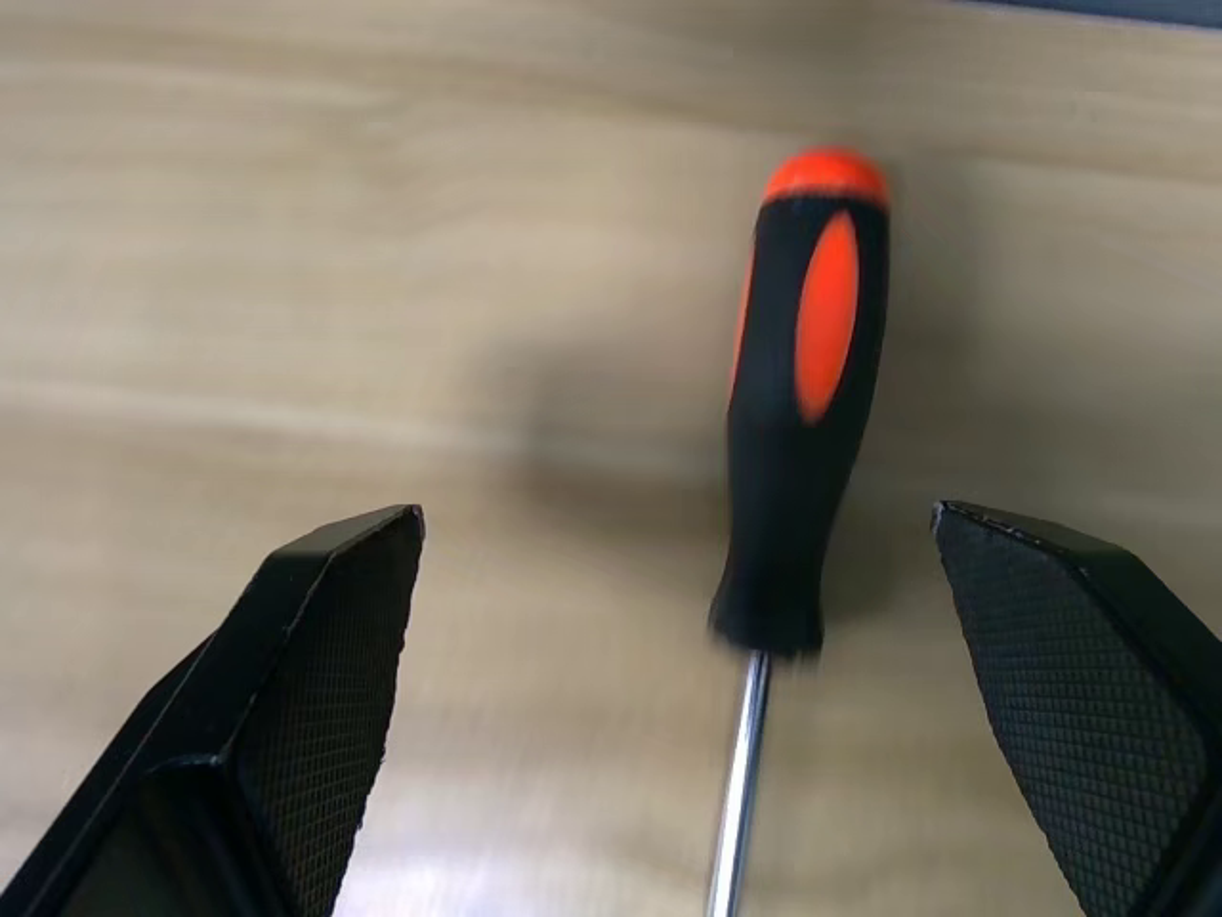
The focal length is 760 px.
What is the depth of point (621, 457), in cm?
13.7
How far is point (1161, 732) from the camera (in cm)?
6.1
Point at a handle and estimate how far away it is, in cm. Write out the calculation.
Pixel: (800, 440)
Endpoints: (759, 652), (838, 152)
Span in the image = √((838 − 759)² + (652 − 152)²) = 506 px
Real span ≈ 8.8 cm
Depth = focal length × real span ÷ span in the image = 760 × 8.8 ÷ 506 = 13.2 cm
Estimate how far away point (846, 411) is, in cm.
12.4
